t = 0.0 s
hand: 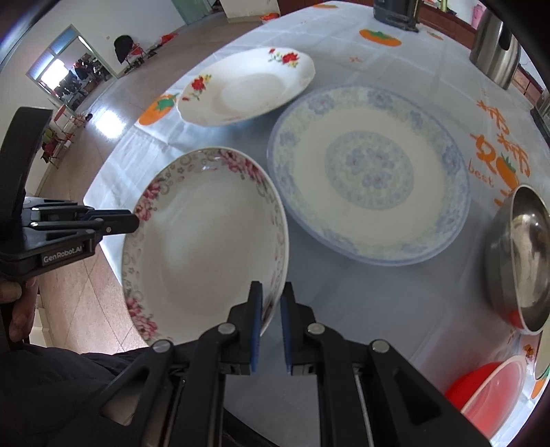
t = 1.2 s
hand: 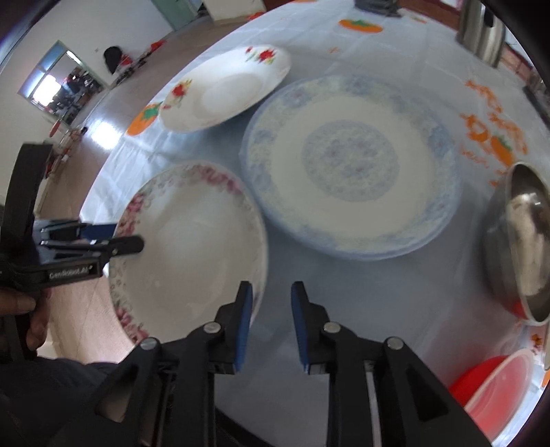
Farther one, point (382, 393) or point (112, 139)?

point (112, 139)

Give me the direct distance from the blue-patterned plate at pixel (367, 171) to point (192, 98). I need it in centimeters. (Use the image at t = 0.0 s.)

23.4 centimeters

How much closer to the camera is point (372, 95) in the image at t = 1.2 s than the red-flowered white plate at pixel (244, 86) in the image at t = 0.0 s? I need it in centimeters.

8.3 centimeters

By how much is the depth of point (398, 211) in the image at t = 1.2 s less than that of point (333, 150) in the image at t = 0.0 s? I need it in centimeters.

3.9 centimeters

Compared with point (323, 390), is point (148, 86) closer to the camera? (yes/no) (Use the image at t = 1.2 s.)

no

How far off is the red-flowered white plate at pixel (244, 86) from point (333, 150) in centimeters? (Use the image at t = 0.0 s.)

16.9 centimeters

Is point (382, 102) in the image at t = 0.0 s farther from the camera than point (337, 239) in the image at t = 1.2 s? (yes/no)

yes

